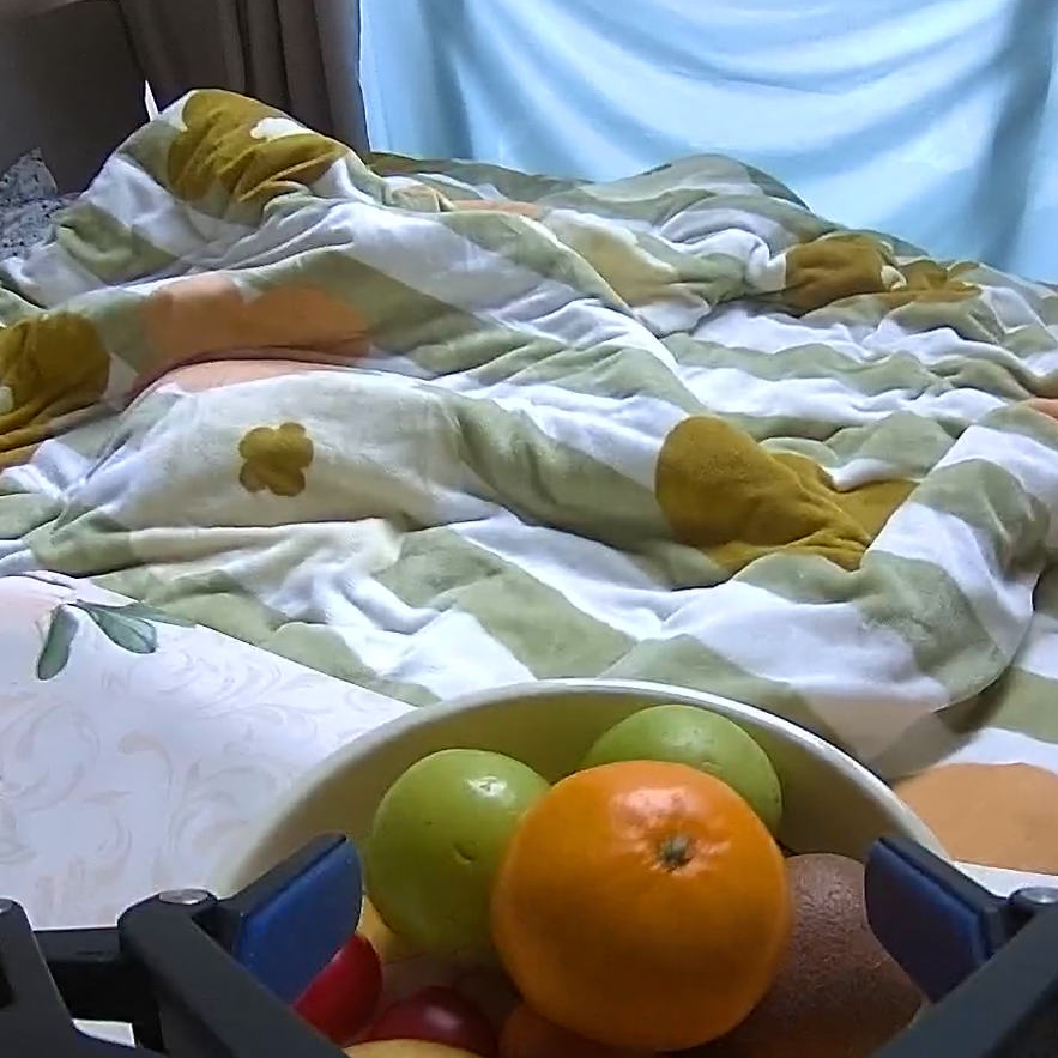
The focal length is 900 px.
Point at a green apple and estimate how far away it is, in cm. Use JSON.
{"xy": [445, 820], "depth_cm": 19.2}
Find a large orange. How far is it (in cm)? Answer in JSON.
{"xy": [644, 884], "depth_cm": 15.0}
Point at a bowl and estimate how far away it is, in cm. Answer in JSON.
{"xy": [836, 809], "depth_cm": 21.8}
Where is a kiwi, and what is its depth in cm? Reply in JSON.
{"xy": [836, 998], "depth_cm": 17.5}
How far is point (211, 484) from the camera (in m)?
0.62
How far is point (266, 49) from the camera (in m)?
1.09
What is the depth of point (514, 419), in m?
0.64
